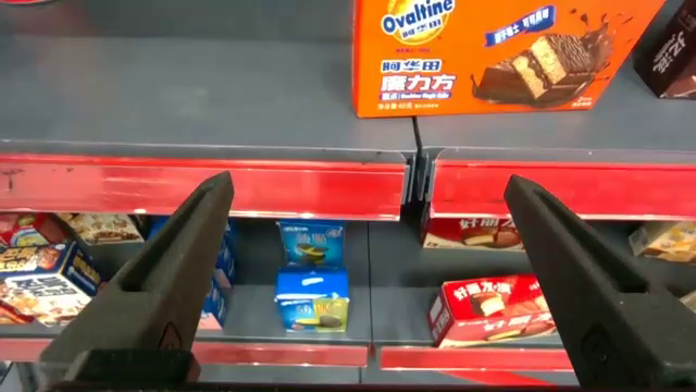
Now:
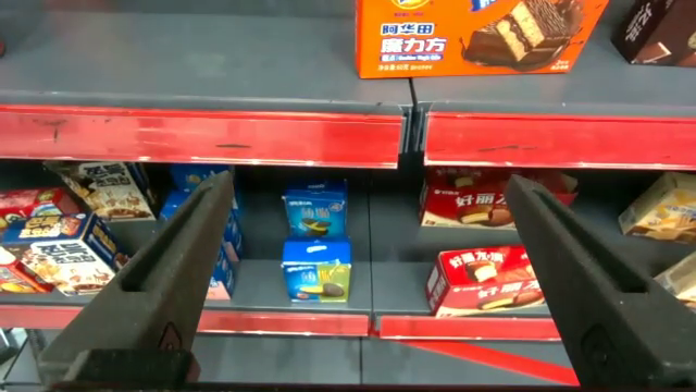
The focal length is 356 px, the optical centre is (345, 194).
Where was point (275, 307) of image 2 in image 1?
[269, 338]
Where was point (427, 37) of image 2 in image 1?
[434, 74]
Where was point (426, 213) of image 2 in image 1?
[428, 236]
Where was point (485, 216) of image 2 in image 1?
[490, 238]
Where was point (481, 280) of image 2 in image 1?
[487, 314]
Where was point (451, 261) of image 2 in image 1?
[456, 293]
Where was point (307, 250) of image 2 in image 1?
[302, 283]
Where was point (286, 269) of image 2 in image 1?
[280, 303]
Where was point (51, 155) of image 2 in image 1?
[7, 207]
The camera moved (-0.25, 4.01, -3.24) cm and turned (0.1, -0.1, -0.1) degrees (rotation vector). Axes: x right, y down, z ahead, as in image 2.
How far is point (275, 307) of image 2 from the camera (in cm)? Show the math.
Same point in image 1: (269, 338)
Lens distortion: small
Corrected for the turn = (269, 338) rotated by (-0.1, 0.1, 0.1) degrees = (269, 339)
Parallax in y = 339 - 307 = 32 px
Pixels from centre = 339 - 194 = 145 px
Depth = (focal length × move down - pixels from centre × move ahead) / parallax = (356 × 4.01 - 145 × (-3.24)) / 32 = (1427.56 - (-469.8)) / 32 = 1897.36 / 32 = 59.3 cm
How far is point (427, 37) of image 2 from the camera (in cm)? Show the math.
Same point in image 1: (434, 74)
Lens distortion: small
Corrected for the turn = (434, 74) rotated by (-0.1, 0.1, 0.1) degrees = (435, 75)
Parallax in y = 75 - 37 = 38 px
Pixels from centre = 75 - 194 = -119 px
Depth = (focal length × move down - pixels from centre × move ahead) / parallax = (356 × 4.01 - (-119) × (-3.24)) / 38 = (1427.56 - 385.56) / 38 = 1042 / 38 = 27.4 cm
